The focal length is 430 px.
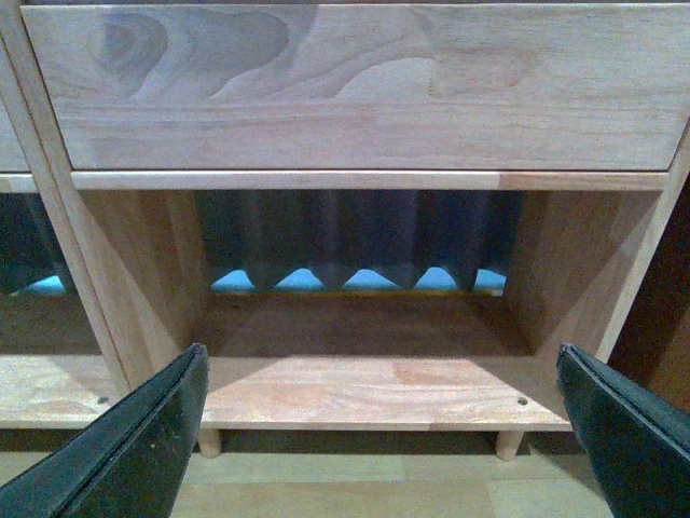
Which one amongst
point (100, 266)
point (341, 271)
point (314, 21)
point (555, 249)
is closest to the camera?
point (314, 21)

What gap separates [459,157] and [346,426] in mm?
382

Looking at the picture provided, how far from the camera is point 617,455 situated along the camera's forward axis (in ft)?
0.268

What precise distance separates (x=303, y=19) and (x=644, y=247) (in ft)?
1.244

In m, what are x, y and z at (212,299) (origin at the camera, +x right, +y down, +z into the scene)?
(-0.252, 0.067, 0.816)

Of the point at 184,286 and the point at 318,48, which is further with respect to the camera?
the point at 184,286

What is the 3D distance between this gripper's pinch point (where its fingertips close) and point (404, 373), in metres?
0.568

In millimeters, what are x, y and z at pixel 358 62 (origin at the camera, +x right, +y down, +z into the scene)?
(11, -162, 342)

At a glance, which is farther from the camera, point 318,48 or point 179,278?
point 179,278

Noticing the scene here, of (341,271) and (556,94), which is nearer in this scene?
(556,94)

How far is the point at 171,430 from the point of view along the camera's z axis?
8.3 cm

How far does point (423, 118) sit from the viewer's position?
0.367 meters

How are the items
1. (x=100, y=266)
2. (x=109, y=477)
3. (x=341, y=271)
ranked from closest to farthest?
(x=109, y=477)
(x=100, y=266)
(x=341, y=271)

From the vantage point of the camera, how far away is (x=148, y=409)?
76 millimetres

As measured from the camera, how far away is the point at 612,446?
82 millimetres

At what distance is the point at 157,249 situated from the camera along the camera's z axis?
1.854ft

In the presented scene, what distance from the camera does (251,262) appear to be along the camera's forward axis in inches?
33.95

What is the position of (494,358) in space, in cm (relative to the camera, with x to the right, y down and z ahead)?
(23.2, 14.7, 66.6)

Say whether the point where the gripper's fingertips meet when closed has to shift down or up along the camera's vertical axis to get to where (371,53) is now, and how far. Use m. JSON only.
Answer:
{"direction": "up", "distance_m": 0.190}

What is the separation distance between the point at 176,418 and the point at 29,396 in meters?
0.651

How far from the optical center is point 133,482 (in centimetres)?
7.1

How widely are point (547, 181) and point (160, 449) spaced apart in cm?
38.9

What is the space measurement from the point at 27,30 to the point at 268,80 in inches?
7.65

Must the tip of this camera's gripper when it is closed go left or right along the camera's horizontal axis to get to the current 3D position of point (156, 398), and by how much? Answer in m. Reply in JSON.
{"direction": "left", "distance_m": 0.043}

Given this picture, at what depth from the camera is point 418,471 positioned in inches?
26.55

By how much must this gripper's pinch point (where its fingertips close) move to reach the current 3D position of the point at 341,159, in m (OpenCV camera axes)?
(-0.011, -0.117, 0.286)

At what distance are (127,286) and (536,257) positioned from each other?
1.870 feet
